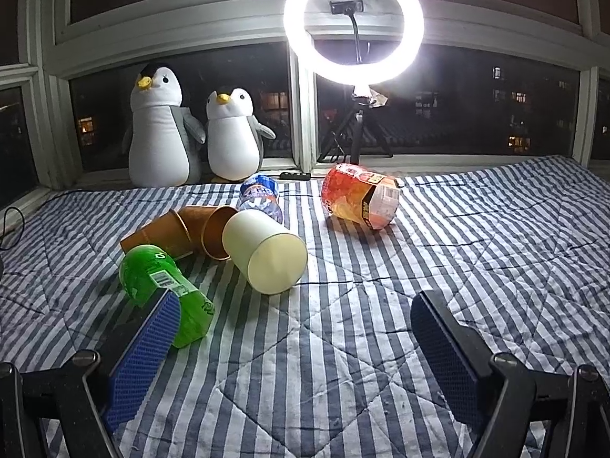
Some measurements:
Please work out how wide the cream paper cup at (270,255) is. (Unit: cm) To grasp the cream paper cup at (270,255), the gripper must open about 6.8 centimeters.
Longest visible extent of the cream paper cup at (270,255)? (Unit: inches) Measured end to end, the cream paper cup at (270,255) is approximately 4.3 inches.
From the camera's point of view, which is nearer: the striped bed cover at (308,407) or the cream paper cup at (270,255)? Looking at the striped bed cover at (308,407) and the cream paper cup at (270,255), what sits nearer the lens is the striped bed cover.
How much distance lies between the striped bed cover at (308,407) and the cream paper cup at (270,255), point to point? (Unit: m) Measured point to point, the striped bed cover at (308,407) and the cream paper cup at (270,255) are 0.163 meters apart.
